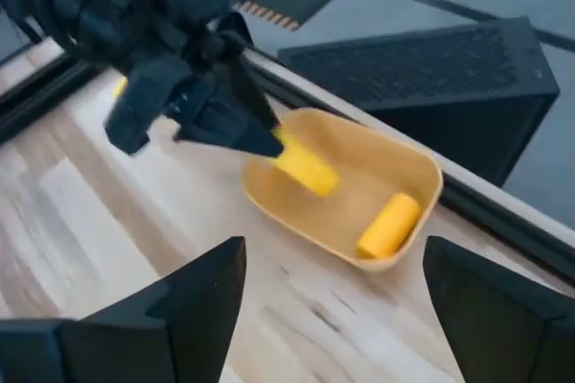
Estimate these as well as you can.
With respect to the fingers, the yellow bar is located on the left.
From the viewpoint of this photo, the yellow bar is 30.2 cm away.
